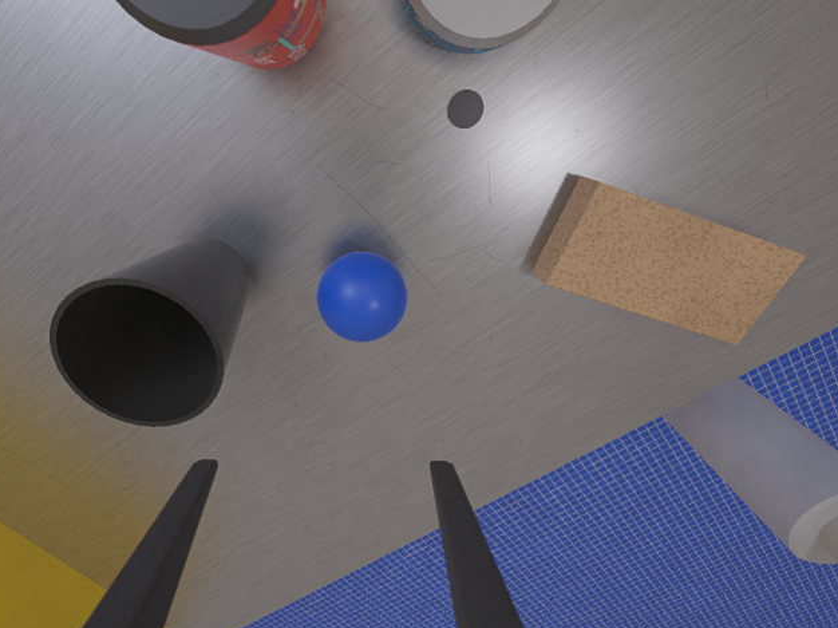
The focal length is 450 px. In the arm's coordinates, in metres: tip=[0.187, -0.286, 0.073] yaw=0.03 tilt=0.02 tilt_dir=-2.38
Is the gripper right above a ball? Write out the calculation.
Ball: at (362, 296)
Spot straight below the gripper: (342, 298)
Error right in the picture ≈ 0.011 m
Error up in the picture ≈ 0.002 m
Picture right, in the arm's axes = (cos(yaw), sin(yaw)) = (cos(0.03), sin(0.03)) = (1.000, 0.030)
Picture up, in the arm's axes = (-sin(yaw), cos(yaw)) = (-0.030, 1.000)
Move = error right × picture right + error up × picture up = 0.011 × (1.000, 0.030) + 0.002 × (-0.030, 1.000) = (0.011, 0.002) m
Goal = tip + move = (0.187, -0.286) + (0.011, 0.002) = (0.198, -0.284) m
Length of the move = √(0.011² + 0.002²) = 0.011 m
Lined up (within 0.02 m)? 0.011 < 0.02, so yes
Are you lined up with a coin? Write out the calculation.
Coin: at (465, 109)
Spot straight below the gripper: (342, 298)
Error right in the picture ≈ 0.069 m
Error up in the picture ≈ 0.098 m
Picture right, in the arm's axes = (cos(yaw), sin(yaw)) = (cos(0.03), sin(0.03)) = (1.000, 0.030)
Picture up, in the arm's axes = (-sin(yaw), cos(yaw)) = (-0.030, 1.000)
Move = error right × picture right + error up × picture up = 0.069 × (1.000, 0.030) + 0.098 × (-0.030, 1.000) = (0.066, 0.100) m
Goal = tip + move = (0.187, -0.286) + (0.066, 0.100) = (0.253, -0.186) m
Length of the move = √(0.066² + 0.100²) = 0.120 m
Lined up (within 0.02 m)? 0.120 ≥ 0.02, so no
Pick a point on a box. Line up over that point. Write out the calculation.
Box: at (663, 263)
Spot straight below the gripper: (342, 298)
Error right in the picture ≈ 0.194 m
Error up in the picture ≈ 0.014 m
Picture right, in the arm's axes = (cos(yaw), sin(yaw)) = (cos(0.03), sin(0.03)) = (1.000, 0.030)
Picture up, in the arm's axes = (-sin(yaw), cos(yaw)) = (-0.030, 1.000)
Move = error right × picture right + error up × picture up = 0.194 × (1.000, 0.030) + 0.014 × (-0.030, 1.000) = (0.194, 0.020) m
Goal = tip + move = (0.187, -0.286) + (0.194, 0.020) = (0.381, -0.266) m
Length of the move = √(0.194² + 0.020²) = 0.195 m
Lined up already (within 0.02 m)? 0.195 ≥ 0.02, so no
